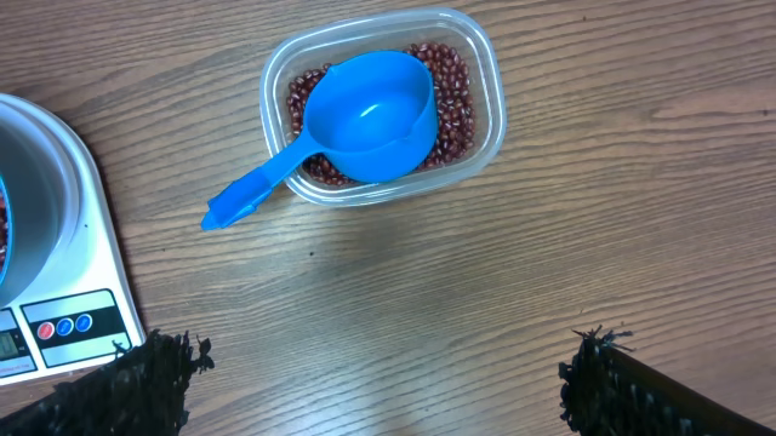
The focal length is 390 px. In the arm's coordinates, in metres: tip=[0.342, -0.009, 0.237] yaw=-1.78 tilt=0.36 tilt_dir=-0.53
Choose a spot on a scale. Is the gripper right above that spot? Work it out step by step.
Scale: pixel (68, 319)
Where the gripper would land: (353, 231)
Error right in the picture ≈ -0.221 m
Error up in the picture ≈ -0.065 m
Picture right, in the arm's axes = (cos(yaw), sin(yaw)) = (cos(-1.78), sin(-1.78)) = (-0.208, -0.978)
Picture up, in the arm's axes = (-sin(yaw), cos(yaw)) = (0.978, -0.208)
Move = error right · picture right + error up · picture up = -0.221 · (-0.208, -0.978) + (-0.065) · (0.978, -0.208) = (-0.018, 0.230) m
Target = tip + move = (0.342, -0.009) + (-0.018, 0.230) = (0.324, 0.221) m
Distance to move = √((-0.018)² + 0.230²) = 0.231 m
Lined up (within 0.02 m)? 0.231 ≥ 0.02, so no
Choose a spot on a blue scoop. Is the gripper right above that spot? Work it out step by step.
Blue scoop: pixel (370, 109)
Where the gripper would land: (353, 231)
Error right in the picture ≈ 0.012 m
Error up in the picture ≈ 0.097 m
Picture right, in the arm's axes = (cos(yaw), sin(yaw)) = (cos(-1.78), sin(-1.78)) = (-0.208, -0.978)
Picture up, in the arm's axes = (-sin(yaw), cos(yaw)) = (0.978, -0.208)
Move = error right · picture right + error up · picture up = 0.012 · (-0.208, -0.978) + 0.097 · (0.978, -0.208) = (0.092, -0.032) m
Target = tip + move = (0.342, -0.009) + (0.092, -0.032) = (0.434, -0.041) m
Distance to move = √(0.092² + (-0.032)²) = 0.097 m
Lined up (within 0.02 m)? 0.097 ≥ 0.02, so no
